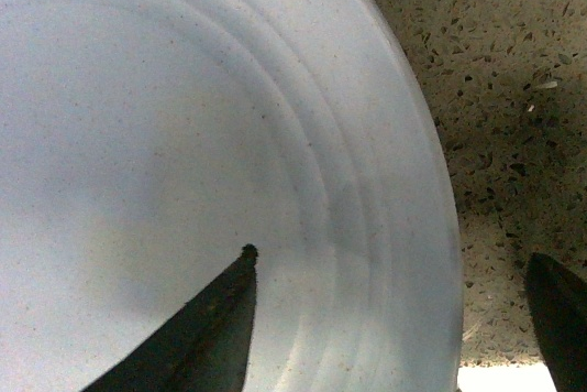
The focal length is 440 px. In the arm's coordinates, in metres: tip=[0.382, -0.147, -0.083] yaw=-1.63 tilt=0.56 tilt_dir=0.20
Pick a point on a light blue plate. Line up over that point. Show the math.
Light blue plate: at (164, 119)
Where the gripper would land: (387, 263)
Offset right in the image ≈ -0.062 m
Offset up in the image ≈ 0.034 m
Image right, in the arm's axes = (cos(yaw), sin(yaw)) = (cos(-1.63), sin(-1.63)) = (-0.059, -0.998)
Image up, in the arm's axes = (-sin(yaw), cos(yaw)) = (0.998, -0.059)
Move = offset right × image right + offset up × image up = -0.062 × (-0.059, -0.998) + 0.034 × (0.998, -0.059) = (0.038, 0.060) m
Target = tip + move = (0.382, -0.147) + (0.038, 0.060) = (0.420, -0.087) m
Length of the move = √(0.038² + 0.060²) = 0.071 m
Lined up before moving (within 0.02 m)? 0.071 ≥ 0.02, so no
